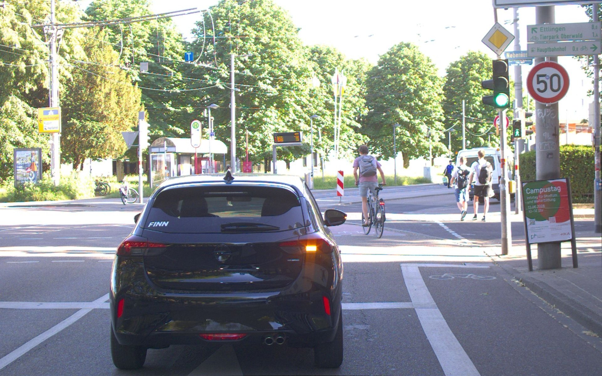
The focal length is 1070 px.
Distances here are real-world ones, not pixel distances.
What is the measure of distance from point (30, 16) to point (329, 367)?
5231 cm

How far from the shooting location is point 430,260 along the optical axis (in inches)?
685

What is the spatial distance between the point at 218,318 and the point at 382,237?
51.4ft

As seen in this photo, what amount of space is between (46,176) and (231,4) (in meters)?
23.8

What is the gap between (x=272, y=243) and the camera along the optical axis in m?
7.23

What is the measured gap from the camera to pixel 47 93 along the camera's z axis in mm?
62640

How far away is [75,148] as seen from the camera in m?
61.9

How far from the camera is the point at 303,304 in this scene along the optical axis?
7.28m

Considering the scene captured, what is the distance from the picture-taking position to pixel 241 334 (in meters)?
7.20

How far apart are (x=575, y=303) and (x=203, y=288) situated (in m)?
5.15

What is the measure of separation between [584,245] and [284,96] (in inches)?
2149

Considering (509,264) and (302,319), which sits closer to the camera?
(302,319)

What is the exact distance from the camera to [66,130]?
52.2 metres

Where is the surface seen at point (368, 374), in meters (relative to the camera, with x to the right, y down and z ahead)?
(0.50, 1.36, 7.70)

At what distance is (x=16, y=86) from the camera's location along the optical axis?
56.7m

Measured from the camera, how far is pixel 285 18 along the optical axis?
73.0 metres

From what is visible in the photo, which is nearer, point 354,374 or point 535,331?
point 354,374

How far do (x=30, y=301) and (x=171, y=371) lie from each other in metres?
4.73

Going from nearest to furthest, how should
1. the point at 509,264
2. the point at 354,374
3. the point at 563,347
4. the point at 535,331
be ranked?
the point at 354,374 < the point at 563,347 < the point at 535,331 < the point at 509,264

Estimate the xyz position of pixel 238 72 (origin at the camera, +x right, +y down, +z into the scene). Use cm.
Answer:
(-399, -729, 7041)

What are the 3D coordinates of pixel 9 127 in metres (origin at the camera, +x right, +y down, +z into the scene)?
(-15.19, -2.96, 56.39)

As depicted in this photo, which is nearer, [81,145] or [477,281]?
[477,281]

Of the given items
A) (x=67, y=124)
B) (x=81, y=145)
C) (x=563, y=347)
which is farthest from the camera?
(x=81, y=145)
